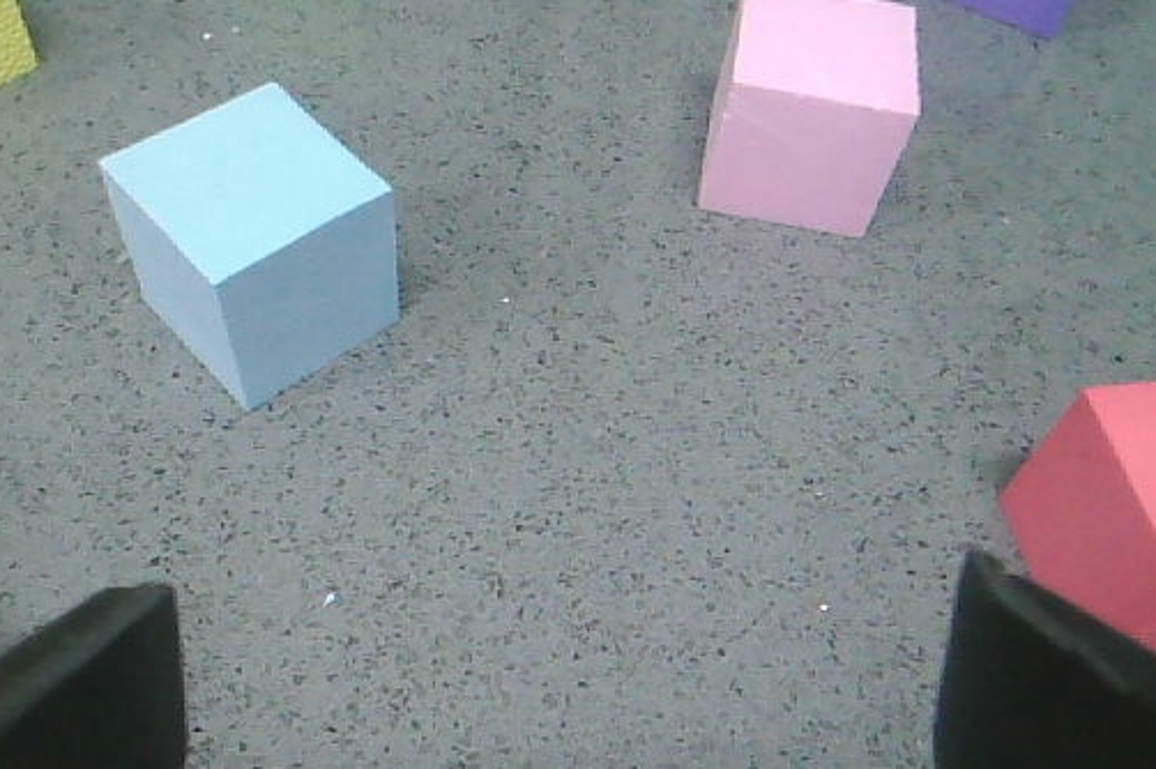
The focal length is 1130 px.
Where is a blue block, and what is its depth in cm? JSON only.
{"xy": [254, 224], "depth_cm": 31.6}
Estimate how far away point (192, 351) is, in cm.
36.0
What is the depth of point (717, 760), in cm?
30.0
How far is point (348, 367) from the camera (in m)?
0.36
